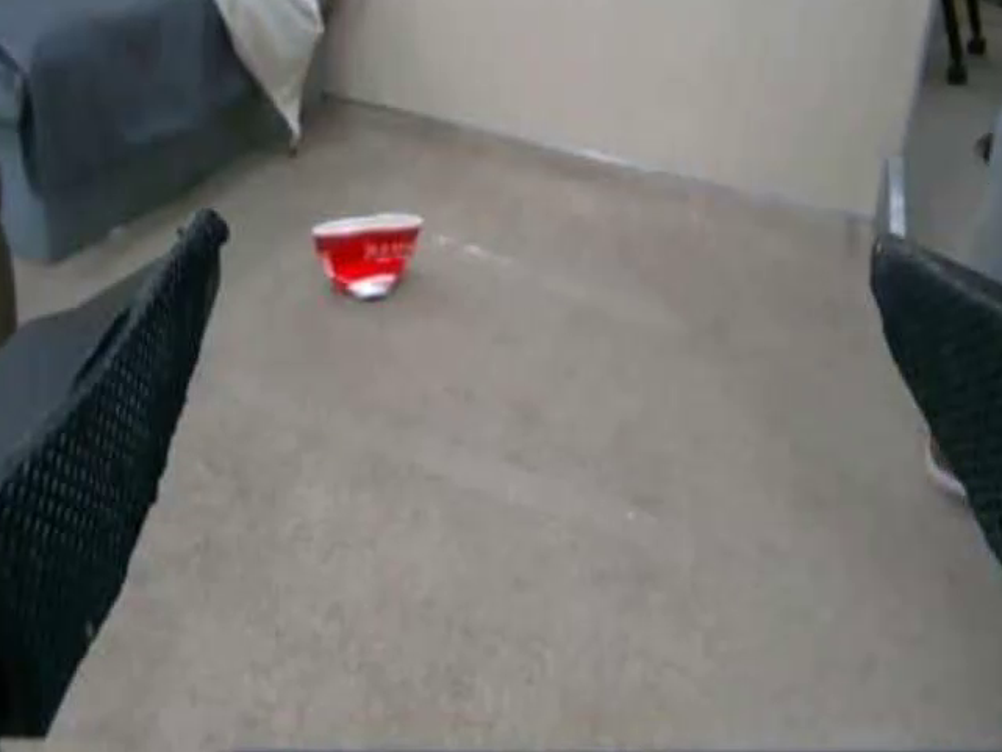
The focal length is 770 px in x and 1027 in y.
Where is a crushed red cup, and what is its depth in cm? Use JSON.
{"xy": [366, 252], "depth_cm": 112.9}
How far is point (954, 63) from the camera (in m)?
2.253
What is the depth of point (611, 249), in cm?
129.3
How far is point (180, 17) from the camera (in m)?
1.235
